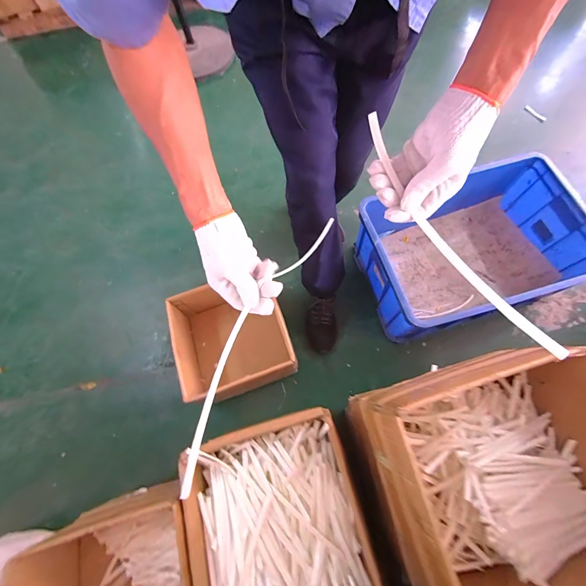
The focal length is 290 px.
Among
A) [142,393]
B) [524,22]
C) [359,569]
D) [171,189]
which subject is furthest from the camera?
[171,189]

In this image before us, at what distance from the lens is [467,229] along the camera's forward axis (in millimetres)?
1097

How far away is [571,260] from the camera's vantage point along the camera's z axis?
0.89 m

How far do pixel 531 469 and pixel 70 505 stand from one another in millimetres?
1172

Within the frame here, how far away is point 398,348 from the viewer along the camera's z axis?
959mm

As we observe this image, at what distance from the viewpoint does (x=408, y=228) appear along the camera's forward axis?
1.08 metres

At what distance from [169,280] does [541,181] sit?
1.31 m

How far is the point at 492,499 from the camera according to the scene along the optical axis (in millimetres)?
444

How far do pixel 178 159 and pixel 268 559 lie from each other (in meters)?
0.69

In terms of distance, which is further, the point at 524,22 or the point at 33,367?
the point at 33,367

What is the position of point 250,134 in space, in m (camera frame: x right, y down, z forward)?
(-0.192, -0.719, 1.327)

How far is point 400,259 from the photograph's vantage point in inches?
41.73

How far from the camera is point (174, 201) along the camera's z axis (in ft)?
4.16

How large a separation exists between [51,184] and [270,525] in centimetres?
163.1

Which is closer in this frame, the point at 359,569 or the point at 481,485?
the point at 481,485

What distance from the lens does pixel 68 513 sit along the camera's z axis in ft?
2.81

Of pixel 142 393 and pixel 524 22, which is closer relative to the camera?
pixel 524 22

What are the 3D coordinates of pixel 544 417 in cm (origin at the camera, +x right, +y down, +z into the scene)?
(42.8, 21.1, 49.8)

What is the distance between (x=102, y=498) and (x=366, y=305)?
986mm

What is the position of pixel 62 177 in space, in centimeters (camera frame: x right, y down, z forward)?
(-107.2, -53.5, 136.0)

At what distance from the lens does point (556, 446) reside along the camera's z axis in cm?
48.7

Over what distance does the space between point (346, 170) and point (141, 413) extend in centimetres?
96.1

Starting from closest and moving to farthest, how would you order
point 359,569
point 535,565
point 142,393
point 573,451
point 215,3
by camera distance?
point 215,3 → point 535,565 → point 573,451 → point 359,569 → point 142,393
